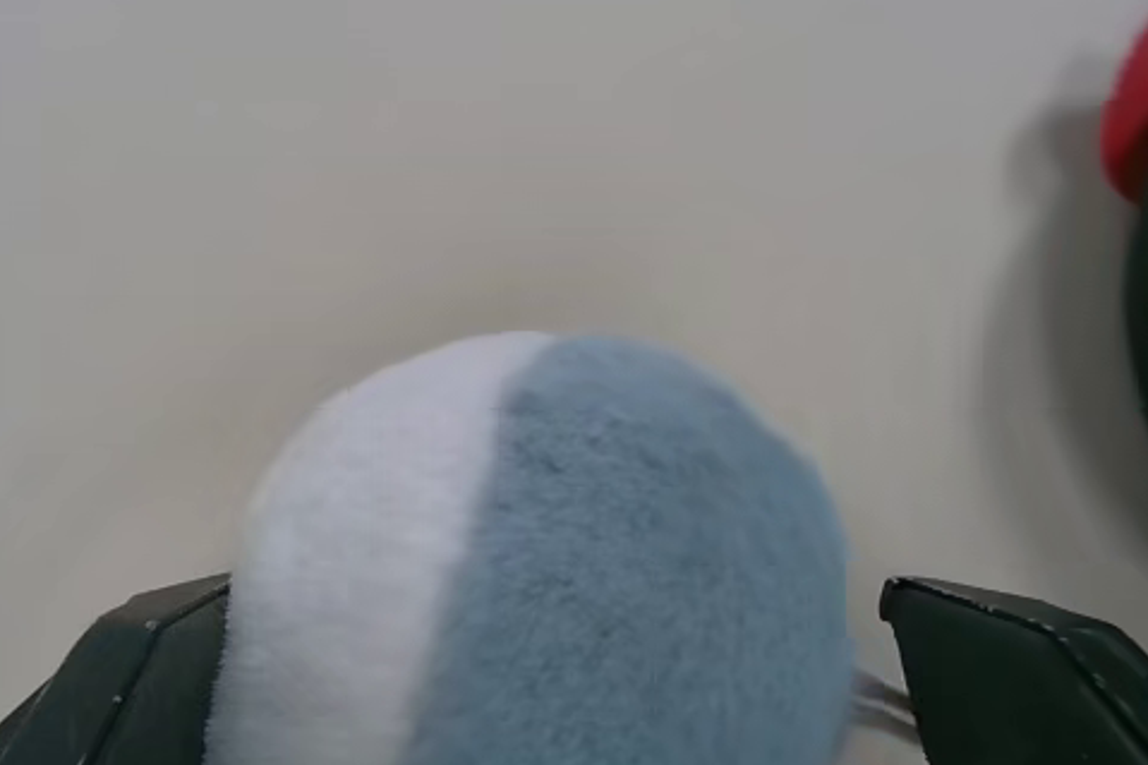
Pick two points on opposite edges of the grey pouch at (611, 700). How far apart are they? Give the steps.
Real size ≈ 6.0 cm
Opposite edges: (225, 655), (846, 728)
Size in pixels = sqrt((846 - 225)^2 + (728 - 655)^2) = 625 px
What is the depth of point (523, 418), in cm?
8.8
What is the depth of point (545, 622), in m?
0.082
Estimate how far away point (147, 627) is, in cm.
7.5
